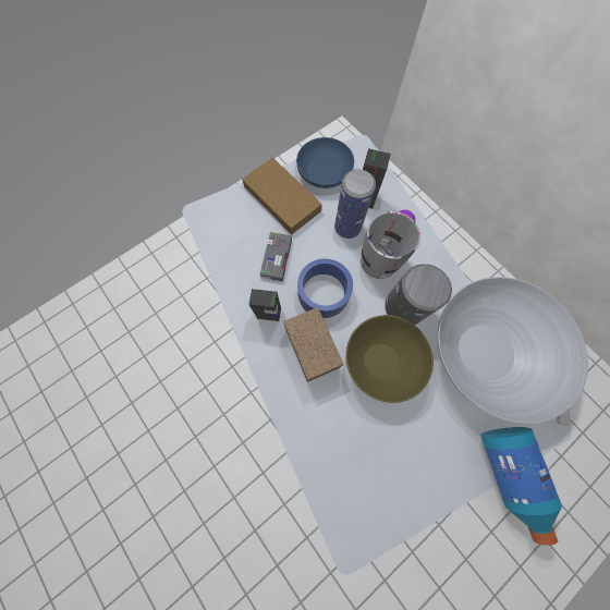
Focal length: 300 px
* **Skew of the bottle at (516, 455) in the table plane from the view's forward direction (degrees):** 12
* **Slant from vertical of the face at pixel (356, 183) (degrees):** 90
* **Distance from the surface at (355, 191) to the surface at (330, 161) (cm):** 21.3
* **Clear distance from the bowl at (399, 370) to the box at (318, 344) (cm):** 0.5
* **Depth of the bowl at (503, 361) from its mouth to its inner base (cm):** 6.9
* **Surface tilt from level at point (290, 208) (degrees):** 0
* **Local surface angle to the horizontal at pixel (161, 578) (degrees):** 0
